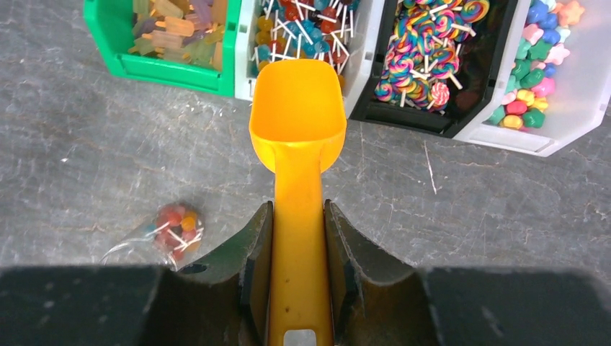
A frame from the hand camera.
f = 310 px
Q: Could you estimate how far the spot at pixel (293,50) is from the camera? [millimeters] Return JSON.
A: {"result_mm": 325}
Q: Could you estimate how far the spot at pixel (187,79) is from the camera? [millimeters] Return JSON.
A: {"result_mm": 304}
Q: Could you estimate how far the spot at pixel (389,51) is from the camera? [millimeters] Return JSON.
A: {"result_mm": 313}
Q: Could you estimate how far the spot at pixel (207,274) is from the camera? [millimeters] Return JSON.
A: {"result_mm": 69}
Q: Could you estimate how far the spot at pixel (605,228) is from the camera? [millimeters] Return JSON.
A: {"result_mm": 422}
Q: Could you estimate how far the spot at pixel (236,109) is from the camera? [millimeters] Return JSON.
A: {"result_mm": 348}
